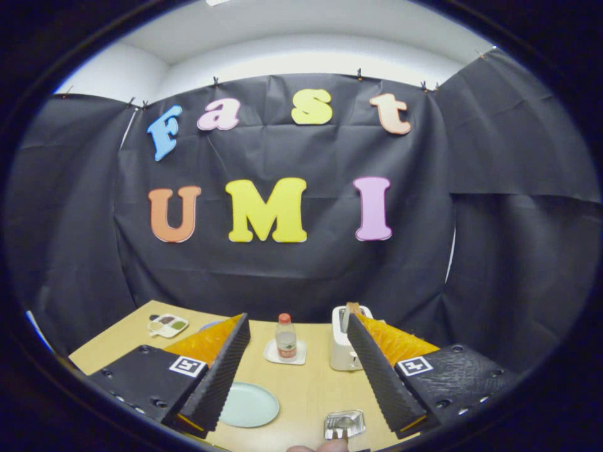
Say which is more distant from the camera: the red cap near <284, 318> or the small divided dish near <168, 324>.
the small divided dish
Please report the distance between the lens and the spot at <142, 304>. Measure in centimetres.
86.3 centimetres
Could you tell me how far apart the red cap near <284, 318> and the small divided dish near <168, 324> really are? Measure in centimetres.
55.9 centimetres
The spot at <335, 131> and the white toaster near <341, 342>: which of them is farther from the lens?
the spot at <335, 131>
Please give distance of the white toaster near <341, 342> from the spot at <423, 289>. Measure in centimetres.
59.2 centimetres
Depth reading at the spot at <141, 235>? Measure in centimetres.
84.7 centimetres
